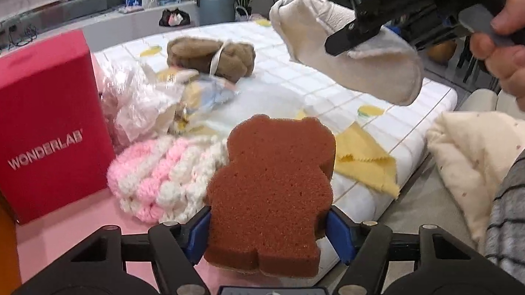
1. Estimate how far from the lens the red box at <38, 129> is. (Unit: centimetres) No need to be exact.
About 14 centimetres.
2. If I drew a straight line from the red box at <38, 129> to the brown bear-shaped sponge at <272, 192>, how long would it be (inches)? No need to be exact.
About 7 inches.
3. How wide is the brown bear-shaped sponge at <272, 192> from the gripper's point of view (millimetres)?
About 61 millimetres.
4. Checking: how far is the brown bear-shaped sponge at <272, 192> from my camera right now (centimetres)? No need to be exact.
About 13 centimetres.
